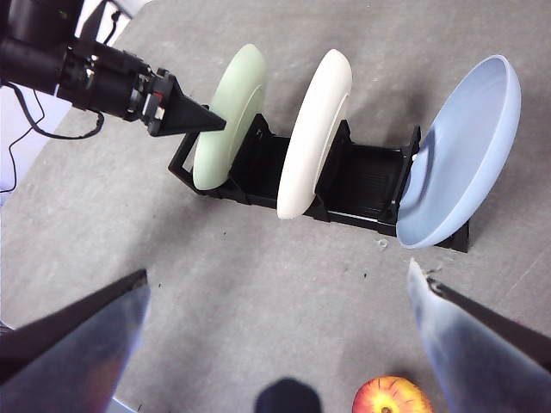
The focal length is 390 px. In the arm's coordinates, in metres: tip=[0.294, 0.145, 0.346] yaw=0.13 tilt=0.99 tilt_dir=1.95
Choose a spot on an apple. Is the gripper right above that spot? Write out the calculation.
Apple: pixel (392, 398)
Going straight down, the gripper lands at: (384, 389)
Offset right in the image ≈ 0.006 m
Offset up in the image ≈ -0.007 m
Image right, in the arm's axes = (cos(yaw), sin(yaw)) = (cos(0.13), sin(0.13)) = (0.992, 0.130)
Image up, in the arm's axes = (-sin(yaw), cos(yaw)) = (-0.130, 0.992)
Move = offset right × image right + offset up × image up = 0.006 × (0.992, 0.130) + (-0.007) × (-0.130, 0.992) = (0.007, -0.006) m
New position = tip + move = (0.294, 0.145) + (0.007, -0.006) = (0.301, 0.139) m
Length of the move = √(0.007² + (-0.006)²) = 0.009 m
Lined up (within 0.02 m)? 0.009 < 0.02, so yes
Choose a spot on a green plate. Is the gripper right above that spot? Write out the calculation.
Green plate: pixel (231, 113)
Going straight down, the gripper lands at: (384, 389)
Offset right in the image ≈ -0.120 m
Offset up in the image ≈ 0.277 m
Image right, in the arm's axes = (cos(yaw), sin(yaw)) = (cos(0.13), sin(0.13)) = (0.992, 0.130)
Image up, in the arm's axes = (-sin(yaw), cos(yaw)) = (-0.130, 0.992)
Move = offset right × image right + offset up × image up = -0.120 × (0.992, 0.130) + 0.277 × (-0.130, 0.992) = (-0.155, 0.259) m
New position = tip + move = (0.294, 0.145) + (-0.155, 0.259) = (0.139, 0.404) m
Length of the move = √((-0.155)² + 0.259²) = 0.302 m
Lined up (within 0.02 m)? 0.302 ≥ 0.02, so no
